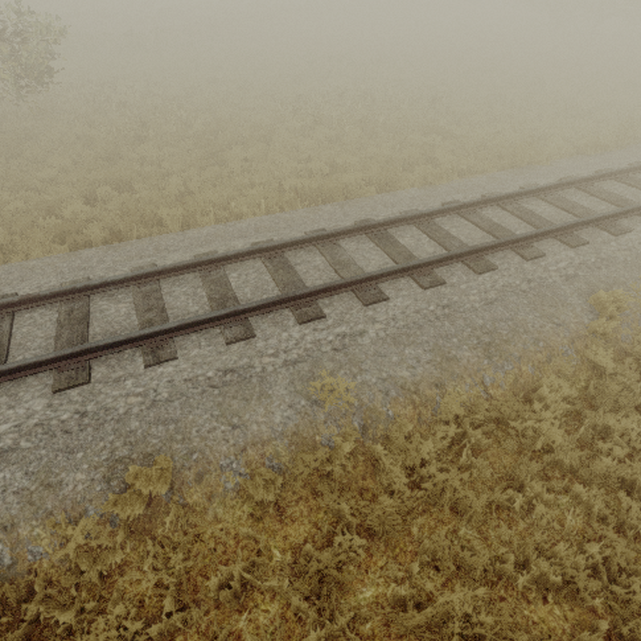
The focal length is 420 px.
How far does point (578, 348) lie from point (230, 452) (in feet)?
17.1

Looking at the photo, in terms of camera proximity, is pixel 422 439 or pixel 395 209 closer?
pixel 422 439

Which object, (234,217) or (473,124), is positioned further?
(473,124)

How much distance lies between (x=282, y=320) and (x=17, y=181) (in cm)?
936

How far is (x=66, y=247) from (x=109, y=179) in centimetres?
361

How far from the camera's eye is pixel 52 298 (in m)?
6.52

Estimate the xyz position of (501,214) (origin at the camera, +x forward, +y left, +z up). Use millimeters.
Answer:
(8872, -3816, 2247)

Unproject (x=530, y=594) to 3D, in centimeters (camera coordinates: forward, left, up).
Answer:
(425, -204, -265)

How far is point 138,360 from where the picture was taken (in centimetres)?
565

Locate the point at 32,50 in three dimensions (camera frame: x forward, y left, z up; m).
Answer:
(12.79, 9.01, 8.45)

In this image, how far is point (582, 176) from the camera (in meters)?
9.84

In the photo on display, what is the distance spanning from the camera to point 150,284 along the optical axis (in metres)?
6.85

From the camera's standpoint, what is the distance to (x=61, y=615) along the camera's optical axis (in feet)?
12.8

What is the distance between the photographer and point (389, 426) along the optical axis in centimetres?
539

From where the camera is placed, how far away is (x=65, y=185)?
1118 centimetres

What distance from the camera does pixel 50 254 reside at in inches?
323

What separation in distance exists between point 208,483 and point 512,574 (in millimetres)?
3213

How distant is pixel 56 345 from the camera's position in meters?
5.78

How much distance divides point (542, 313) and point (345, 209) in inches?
184

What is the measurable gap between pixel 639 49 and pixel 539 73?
37.4 feet

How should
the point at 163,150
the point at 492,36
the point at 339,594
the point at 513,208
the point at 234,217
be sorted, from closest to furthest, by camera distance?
the point at 339,594
the point at 513,208
the point at 234,217
the point at 163,150
the point at 492,36

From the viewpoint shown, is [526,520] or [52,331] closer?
[526,520]

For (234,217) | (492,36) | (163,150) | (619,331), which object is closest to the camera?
(619,331)
